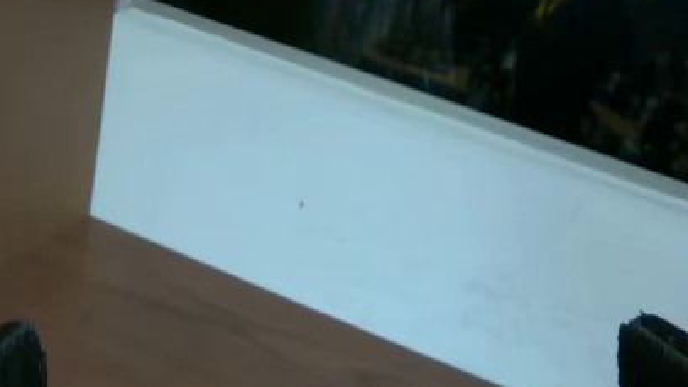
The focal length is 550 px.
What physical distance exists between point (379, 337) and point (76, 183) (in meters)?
0.539

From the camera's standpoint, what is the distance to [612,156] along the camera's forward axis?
0.747 meters

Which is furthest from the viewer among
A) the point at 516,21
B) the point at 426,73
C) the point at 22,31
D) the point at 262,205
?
the point at 262,205

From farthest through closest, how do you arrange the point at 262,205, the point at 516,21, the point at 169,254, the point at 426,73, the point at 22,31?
1. the point at 169,254
2. the point at 262,205
3. the point at 426,73
4. the point at 516,21
5. the point at 22,31

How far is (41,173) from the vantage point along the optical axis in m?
0.790

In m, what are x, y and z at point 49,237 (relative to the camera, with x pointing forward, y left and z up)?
(0.872, 0.461, -0.068)

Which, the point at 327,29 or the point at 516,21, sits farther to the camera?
the point at 327,29

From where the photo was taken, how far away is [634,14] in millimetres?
685

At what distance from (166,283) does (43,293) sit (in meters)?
0.165

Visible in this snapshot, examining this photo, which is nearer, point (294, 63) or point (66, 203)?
point (294, 63)

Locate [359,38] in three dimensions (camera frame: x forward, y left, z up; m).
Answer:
(0.778, -0.022, 0.225)

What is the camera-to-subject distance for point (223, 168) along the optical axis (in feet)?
2.765

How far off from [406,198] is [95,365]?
1.469 ft

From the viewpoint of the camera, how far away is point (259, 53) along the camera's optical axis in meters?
0.764

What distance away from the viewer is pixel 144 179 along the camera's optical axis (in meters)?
0.892

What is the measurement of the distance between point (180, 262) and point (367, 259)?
0.310 metres

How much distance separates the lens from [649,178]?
703mm

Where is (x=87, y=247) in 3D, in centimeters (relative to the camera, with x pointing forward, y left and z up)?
(87.2, 40.2, -8.3)

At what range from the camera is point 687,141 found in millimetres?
718

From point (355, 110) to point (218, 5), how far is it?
0.892 feet

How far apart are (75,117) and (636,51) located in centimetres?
79.6

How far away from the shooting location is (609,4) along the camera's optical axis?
68.8 cm

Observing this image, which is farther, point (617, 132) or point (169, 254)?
point (169, 254)
